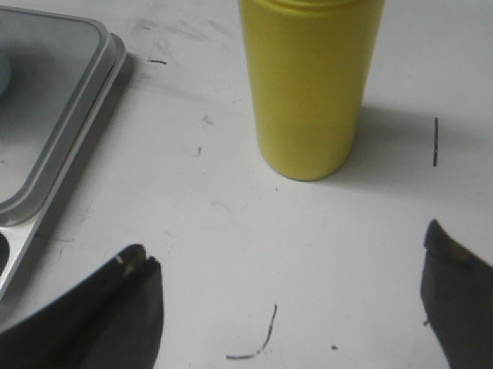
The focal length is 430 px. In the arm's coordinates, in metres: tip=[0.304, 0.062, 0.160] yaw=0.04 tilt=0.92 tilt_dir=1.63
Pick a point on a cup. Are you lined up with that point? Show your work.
Cup: pixel (311, 5)
Going straight down, the gripper lands at: (299, 350)
Error right in the image ≈ 0.010 m
Error up in the image ≈ 0.094 m
Image right, in the arm's axes = (cos(yaw), sin(yaw)) = (cos(0.04), sin(0.04)) = (0.999, 0.040)
Image up, in the arm's axes = (-sin(yaw), cos(yaw)) = (-0.040, 0.999)
Move = error right × image right + error up × image up = 0.010 × (0.999, 0.040) + 0.094 × (-0.040, 0.999) = (0.006, 0.094) m
Goal = tip + move = (0.304, 0.062) + (0.006, 0.094) = (0.310, 0.156) m
Length of the move = √(0.006² + 0.094²) = 0.094 m
Lined up (within 0.02 m)? 0.094 ≥ 0.02, so no
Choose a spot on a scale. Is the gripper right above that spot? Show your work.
Scale: pixel (65, 58)
Going straight down, the gripper lands at: (299, 350)
Error right in the image ≈ -0.144 m
Error up in the image ≈ 0.169 m
Image right, in the arm's axes = (cos(yaw), sin(yaw)) = (cos(0.04), sin(0.04)) = (0.999, 0.040)
Image up, in the arm's axes = (-sin(yaw), cos(yaw)) = (-0.040, 0.999)
Move = error right × image right + error up × image up = -0.144 × (0.999, 0.040) + 0.169 × (-0.040, 0.999) = (-0.151, 0.163) m
Goal = tip + move = (0.304, 0.062) + (-0.151, 0.163) = (0.153, 0.225) m
Length of the move = √((-0.151)² + 0.163²) = 0.222 m
Lined up (within 0.02 m)? 0.222 ≥ 0.02, so no
